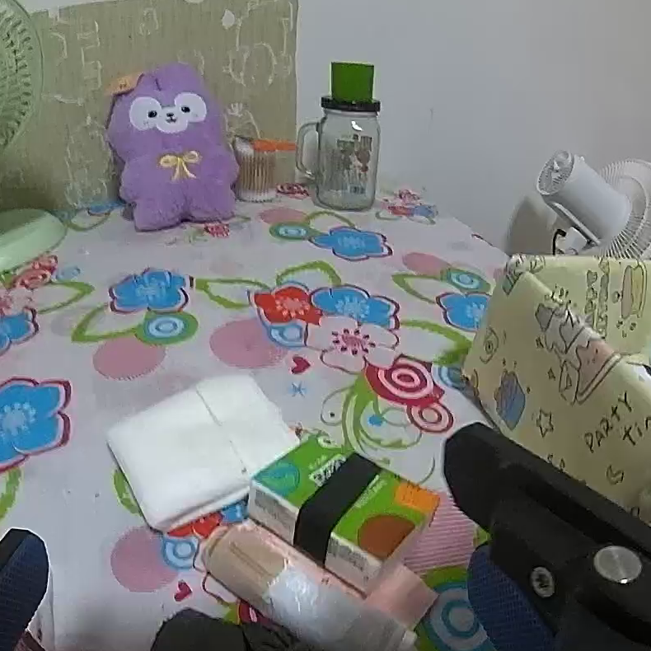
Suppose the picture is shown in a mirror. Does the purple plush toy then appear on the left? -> no
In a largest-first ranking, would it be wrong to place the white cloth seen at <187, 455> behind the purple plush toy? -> no
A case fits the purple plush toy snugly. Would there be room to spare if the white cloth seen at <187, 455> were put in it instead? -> yes
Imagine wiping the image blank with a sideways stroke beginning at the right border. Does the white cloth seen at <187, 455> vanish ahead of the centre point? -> no
